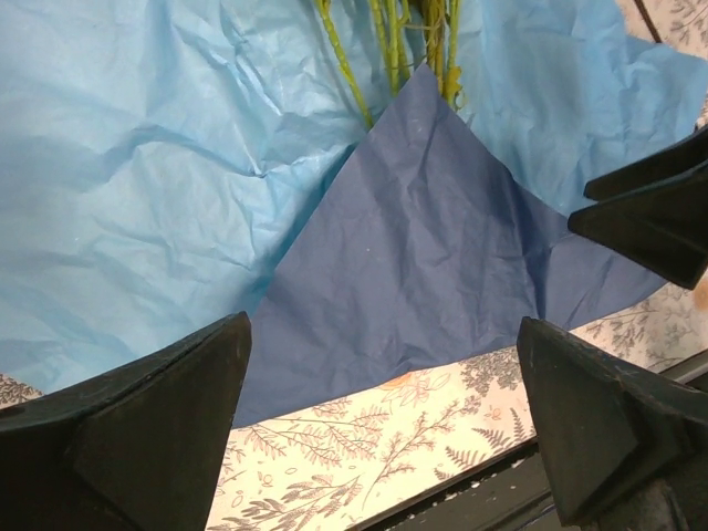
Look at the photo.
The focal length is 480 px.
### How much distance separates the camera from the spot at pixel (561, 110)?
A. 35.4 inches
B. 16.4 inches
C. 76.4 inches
B. 16.4 inches

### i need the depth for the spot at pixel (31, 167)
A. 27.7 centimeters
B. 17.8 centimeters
A. 27.7 centimeters

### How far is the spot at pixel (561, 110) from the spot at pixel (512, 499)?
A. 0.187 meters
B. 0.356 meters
B. 0.356 meters

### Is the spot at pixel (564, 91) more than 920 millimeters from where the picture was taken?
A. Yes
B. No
B. No

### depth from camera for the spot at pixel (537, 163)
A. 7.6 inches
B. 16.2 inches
B. 16.2 inches

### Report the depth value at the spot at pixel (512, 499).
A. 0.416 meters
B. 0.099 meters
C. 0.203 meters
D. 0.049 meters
A. 0.416 meters

